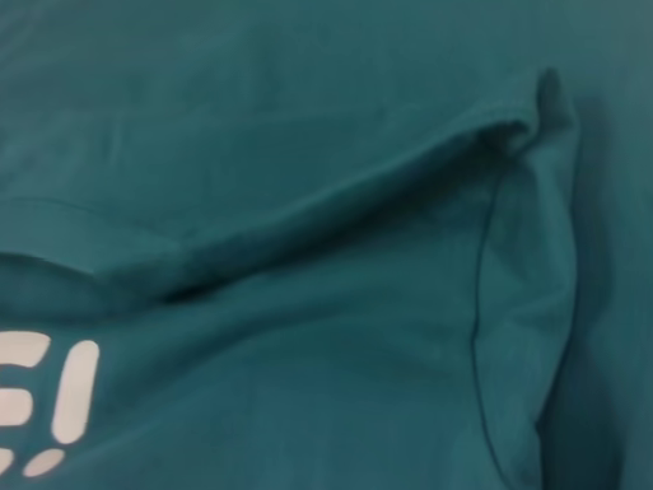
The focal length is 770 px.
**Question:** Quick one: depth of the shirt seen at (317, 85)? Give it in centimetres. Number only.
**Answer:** 34.9

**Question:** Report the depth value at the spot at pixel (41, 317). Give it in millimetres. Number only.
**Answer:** 310

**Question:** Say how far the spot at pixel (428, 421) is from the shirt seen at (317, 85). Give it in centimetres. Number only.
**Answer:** 17.1

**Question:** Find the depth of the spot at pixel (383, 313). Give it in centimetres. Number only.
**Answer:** 26.9

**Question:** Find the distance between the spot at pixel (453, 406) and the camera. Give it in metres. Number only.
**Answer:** 0.242

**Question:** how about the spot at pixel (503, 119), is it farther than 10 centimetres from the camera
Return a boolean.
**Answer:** True

